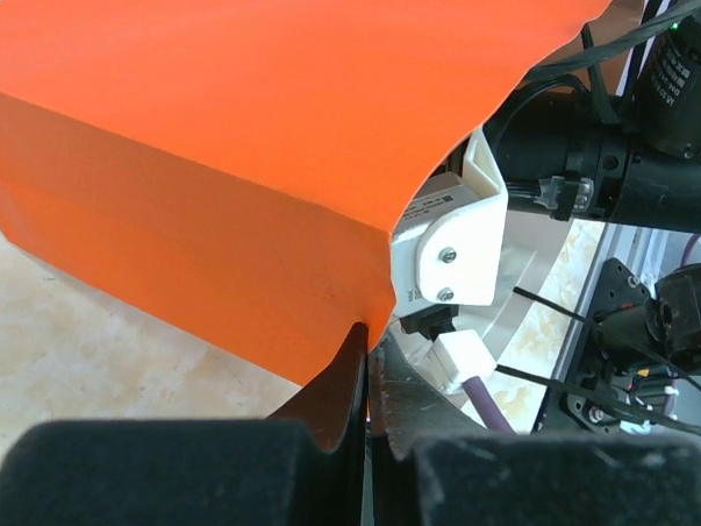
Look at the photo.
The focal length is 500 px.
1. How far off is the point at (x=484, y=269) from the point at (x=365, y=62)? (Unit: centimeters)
Approximately 8.0 centimeters
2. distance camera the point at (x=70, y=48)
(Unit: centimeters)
Approximately 18.0 centimeters
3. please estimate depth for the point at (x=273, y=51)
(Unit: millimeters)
Approximately 160 millimeters
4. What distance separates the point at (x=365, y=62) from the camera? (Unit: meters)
Approximately 0.150 meters
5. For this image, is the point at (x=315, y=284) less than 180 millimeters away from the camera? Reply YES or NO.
YES
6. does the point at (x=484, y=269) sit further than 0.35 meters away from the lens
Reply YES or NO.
NO
